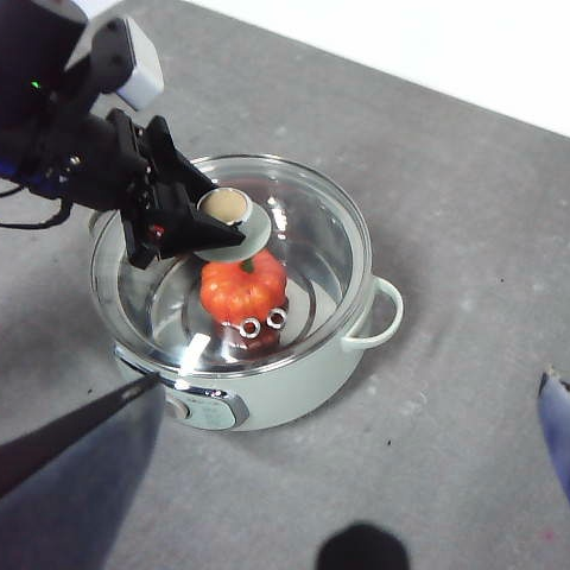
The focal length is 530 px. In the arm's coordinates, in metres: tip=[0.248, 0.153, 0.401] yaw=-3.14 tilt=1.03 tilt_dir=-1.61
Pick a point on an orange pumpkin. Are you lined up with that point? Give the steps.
Orange pumpkin: at (244, 284)
Going straight down, the gripper lands: below the image
Error right in the image ≈ -0.080 m
Error up in the image ≈ 0.235 m
Image right, in the arm's axes = (cos(yaw), sin(yaw)) = (cos(-3.14), sin(-3.14)) = (-1.000, -0.002)
Image up, in the arm's axes = (-sin(yaw), cos(yaw)) = (0.002, -1.000)
Move = error right * image right + error up * image up = -0.080 * (-1.000, -0.002) + 0.235 * (0.002, -1.000) = (0.080, -0.235) m
Target = tip + move = (0.248, 0.153) + (0.080, -0.235) = (0.328, -0.082) m
Distance to move = sqrt(0.080^2 + (-0.235)^2) = 0.248 m
Lined up (within 0.02 m)? 0.248 >= 0.02, so no
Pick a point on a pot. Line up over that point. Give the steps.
Pot: at (310, 380)
Going straight down, the gripper lands: below the image
Error right in the image ≈ -0.014 m
Error up in the image ≈ 0.150 m
Image right, in the arm's axes = (cos(yaw), sin(yaw)) = (cos(-3.14), sin(-3.14)) = (-1.000, -0.002)
Image up, in the arm's axes = (-sin(yaw), cos(yaw)) = (0.002, -1.000)
Move = error right * image right + error up * image up = -0.014 * (-1.000, -0.002) + 0.150 * (0.002, -1.000) = (0.014, -0.150) m
Target = tip + move = (0.248, 0.153) + (0.014, -0.150) = (0.262, 0.003) m
Distance to move = sqrt(0.014^2 + (-0.150)^2) = 0.151 m
Already lined up (within 0.02 m)? 0.151 >= 0.02, so no
